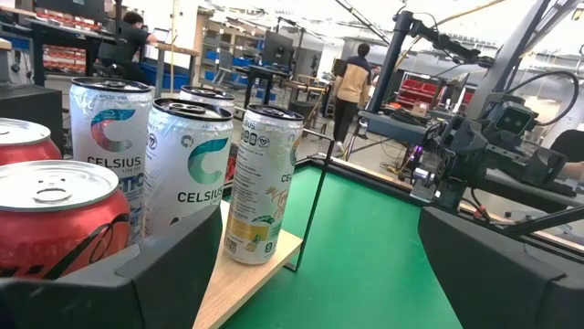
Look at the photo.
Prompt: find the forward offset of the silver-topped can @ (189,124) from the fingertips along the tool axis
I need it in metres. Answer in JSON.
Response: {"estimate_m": 0.081}

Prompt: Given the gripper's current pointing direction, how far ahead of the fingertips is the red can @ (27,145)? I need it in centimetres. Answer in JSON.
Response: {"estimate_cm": 5.5}

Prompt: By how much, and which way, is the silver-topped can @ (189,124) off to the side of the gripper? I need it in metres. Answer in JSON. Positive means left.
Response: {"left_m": 0.075}

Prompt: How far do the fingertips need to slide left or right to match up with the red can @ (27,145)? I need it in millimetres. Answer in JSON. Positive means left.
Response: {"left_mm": 154}

